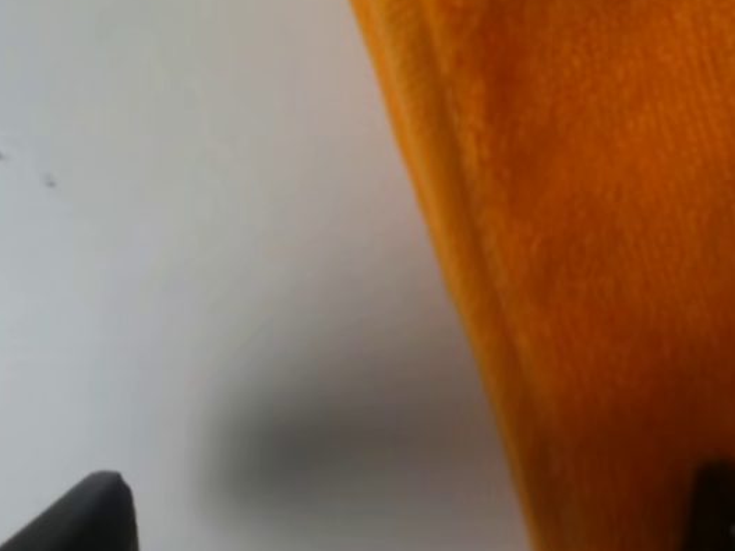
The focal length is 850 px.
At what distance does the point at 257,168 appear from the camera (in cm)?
12.1

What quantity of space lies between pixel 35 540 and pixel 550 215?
0.235ft

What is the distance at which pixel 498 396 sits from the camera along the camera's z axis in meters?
0.117

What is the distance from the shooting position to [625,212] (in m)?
0.109

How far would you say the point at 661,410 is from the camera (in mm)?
112

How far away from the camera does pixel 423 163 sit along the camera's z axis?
0.367ft

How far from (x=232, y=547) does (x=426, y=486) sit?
1.25 inches

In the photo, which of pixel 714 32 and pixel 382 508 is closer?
pixel 714 32

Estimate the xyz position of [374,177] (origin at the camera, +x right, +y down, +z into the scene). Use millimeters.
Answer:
(1, -14, 121)

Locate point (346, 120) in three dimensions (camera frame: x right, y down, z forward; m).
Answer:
(-0.003, -0.022, 0.119)

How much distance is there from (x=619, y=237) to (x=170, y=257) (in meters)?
0.063

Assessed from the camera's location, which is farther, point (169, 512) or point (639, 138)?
point (169, 512)

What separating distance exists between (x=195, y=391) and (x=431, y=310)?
0.123 feet

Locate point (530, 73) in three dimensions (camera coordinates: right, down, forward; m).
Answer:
(0.021, -0.026, 0.108)

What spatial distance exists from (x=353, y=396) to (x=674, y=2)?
6.9 centimetres

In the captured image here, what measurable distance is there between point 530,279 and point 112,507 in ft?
0.195

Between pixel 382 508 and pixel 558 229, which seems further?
pixel 382 508

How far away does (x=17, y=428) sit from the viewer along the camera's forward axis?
0.129 m

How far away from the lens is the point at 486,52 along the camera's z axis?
0.107 metres

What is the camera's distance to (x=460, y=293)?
4.52 inches

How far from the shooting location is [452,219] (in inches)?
4.43
